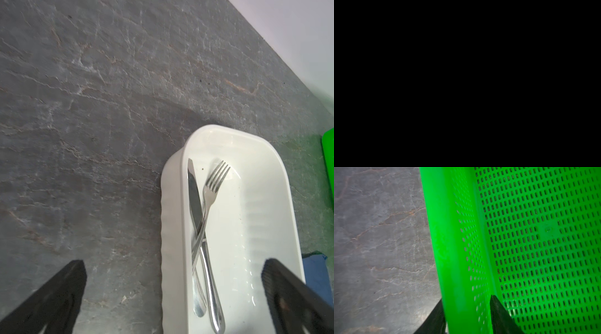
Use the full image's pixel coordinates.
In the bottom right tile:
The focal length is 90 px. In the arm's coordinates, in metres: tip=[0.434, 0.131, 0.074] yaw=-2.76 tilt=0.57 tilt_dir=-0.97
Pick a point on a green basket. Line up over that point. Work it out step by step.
Green basket: pixel (536, 239)
Where the gripper would land: (467, 300)
Offset right in the image: about 0.096 m
Offset up in the image: about 0.064 m
Image right, in the arm's axes = (cos(yaw), sin(yaw)) = (cos(-2.76), sin(-2.76)) = (-0.928, -0.372)
Image up, in the arm's axes = (-sin(yaw), cos(yaw)) = (0.372, -0.928)
Move = offset right * image right + offset up * image up = 0.096 * (-0.928, -0.372) + 0.064 * (0.372, -0.928) = (-0.065, -0.095) m
Goal = tip + move = (0.434, 0.131) + (-0.065, -0.095) = (0.369, 0.036) m
Length of the move = sqrt((-0.065)^2 + (-0.095)^2) = 0.115 m
Lined up already (within 0.02 m)? 0.115 >= 0.02, so no
